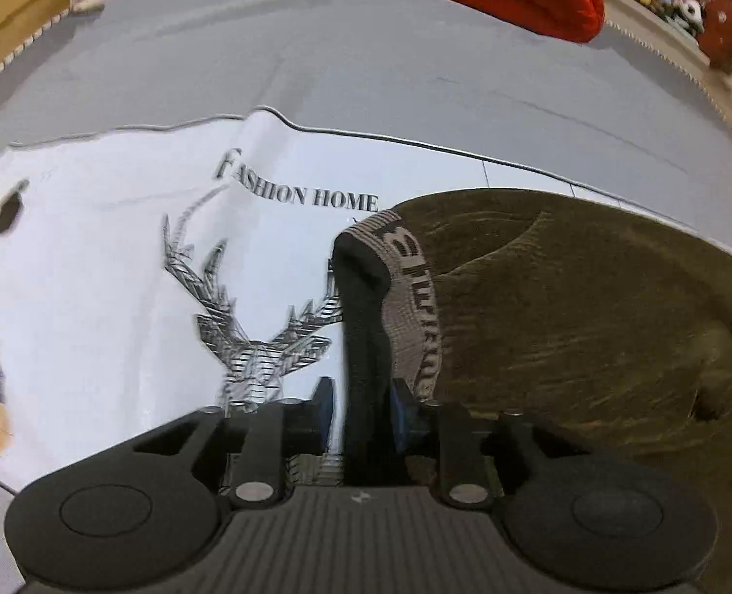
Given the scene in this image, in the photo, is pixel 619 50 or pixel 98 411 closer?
pixel 98 411

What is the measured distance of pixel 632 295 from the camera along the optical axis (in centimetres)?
23.7

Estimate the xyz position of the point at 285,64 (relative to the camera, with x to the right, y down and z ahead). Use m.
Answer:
(-0.085, -0.247, 0.325)

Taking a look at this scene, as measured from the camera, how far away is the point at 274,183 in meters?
0.253

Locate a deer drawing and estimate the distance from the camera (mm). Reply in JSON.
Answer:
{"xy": [256, 364], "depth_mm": 198}

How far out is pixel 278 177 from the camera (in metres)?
0.256

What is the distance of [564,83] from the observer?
40.4 centimetres

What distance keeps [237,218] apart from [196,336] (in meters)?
0.084

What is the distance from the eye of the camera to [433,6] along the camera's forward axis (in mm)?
442

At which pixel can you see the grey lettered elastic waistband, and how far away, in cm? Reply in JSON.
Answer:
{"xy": [414, 284], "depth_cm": 19.1}

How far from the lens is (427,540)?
4.9 cm

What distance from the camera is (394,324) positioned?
7.14 inches

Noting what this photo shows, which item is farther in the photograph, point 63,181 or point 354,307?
point 63,181

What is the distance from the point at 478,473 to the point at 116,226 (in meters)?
0.267

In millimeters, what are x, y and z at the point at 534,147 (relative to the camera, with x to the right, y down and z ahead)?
(170, -151, 320)

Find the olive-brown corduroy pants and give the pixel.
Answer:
(594, 314)

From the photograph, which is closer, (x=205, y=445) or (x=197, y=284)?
(x=205, y=445)

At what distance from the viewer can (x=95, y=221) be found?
0.709 feet

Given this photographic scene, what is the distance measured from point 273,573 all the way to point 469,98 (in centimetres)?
41.2

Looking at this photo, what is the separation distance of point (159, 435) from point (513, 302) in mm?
190
